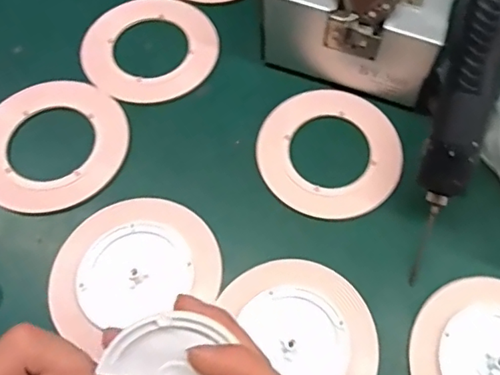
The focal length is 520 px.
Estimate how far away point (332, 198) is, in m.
0.374
